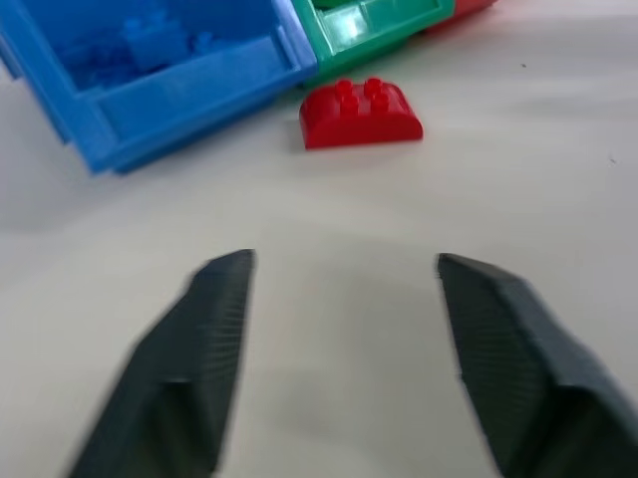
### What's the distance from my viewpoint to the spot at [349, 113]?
About 20.0 cm.

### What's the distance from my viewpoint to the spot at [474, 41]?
About 29.1 cm.

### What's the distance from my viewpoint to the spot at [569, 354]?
About 6.1 cm.

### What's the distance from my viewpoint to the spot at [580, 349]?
About 6.2 cm.

